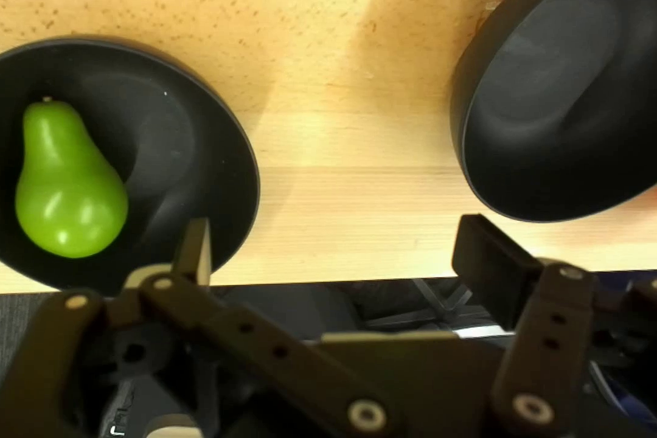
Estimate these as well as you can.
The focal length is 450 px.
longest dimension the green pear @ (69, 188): about 85 millimetres
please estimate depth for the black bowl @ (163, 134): about 288 millimetres
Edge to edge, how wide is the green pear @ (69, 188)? about 60 millimetres
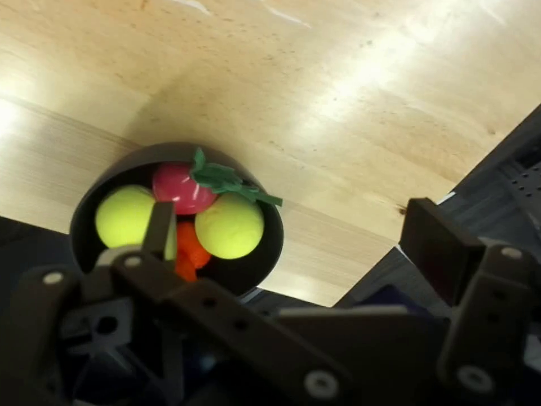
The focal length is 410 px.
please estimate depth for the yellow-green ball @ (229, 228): about 363 millimetres
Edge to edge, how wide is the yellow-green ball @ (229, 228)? about 63 millimetres
